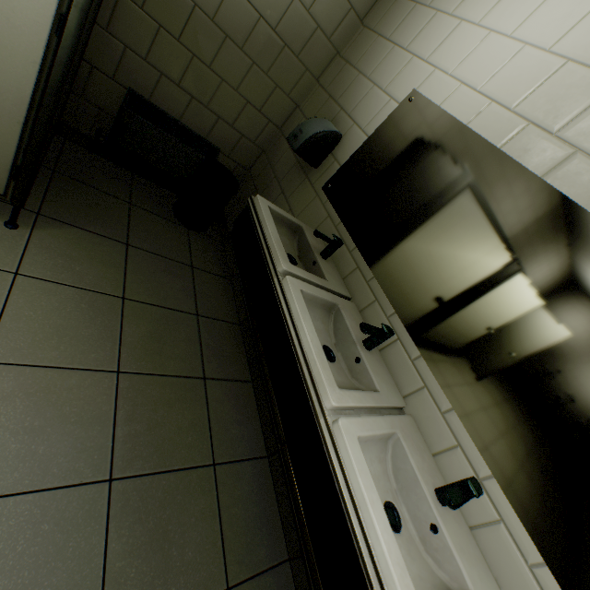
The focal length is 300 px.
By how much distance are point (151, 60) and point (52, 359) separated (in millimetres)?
2157

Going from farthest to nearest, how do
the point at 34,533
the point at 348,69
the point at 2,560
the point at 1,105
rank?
the point at 348,69 → the point at 1,105 → the point at 34,533 → the point at 2,560

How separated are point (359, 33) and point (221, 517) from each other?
3.40 meters

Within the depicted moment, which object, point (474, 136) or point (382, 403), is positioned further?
point (474, 136)

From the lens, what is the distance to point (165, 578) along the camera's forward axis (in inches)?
46.6

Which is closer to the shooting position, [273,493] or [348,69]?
[273,493]

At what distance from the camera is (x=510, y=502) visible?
1032mm

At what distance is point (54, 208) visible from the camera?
1.89m

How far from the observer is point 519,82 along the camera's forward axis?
1380 millimetres

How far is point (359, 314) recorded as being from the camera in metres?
1.62

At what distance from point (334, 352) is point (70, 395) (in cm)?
122

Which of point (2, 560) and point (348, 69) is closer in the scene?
point (2, 560)

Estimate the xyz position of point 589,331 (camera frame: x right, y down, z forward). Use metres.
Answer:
(1.00, 0.12, 1.00)

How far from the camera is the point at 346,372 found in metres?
1.37

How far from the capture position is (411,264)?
152 centimetres

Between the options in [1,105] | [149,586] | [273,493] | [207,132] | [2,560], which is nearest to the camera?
[2,560]

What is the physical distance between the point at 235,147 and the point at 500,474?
2.98m

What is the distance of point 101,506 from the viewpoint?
118cm

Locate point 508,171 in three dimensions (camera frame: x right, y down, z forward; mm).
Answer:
(950, -548, 1313)

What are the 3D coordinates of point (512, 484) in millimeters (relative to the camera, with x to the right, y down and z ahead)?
(767, 669, 1042)

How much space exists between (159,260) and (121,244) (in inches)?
10.8

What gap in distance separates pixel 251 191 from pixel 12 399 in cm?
236

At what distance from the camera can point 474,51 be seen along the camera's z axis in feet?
5.21
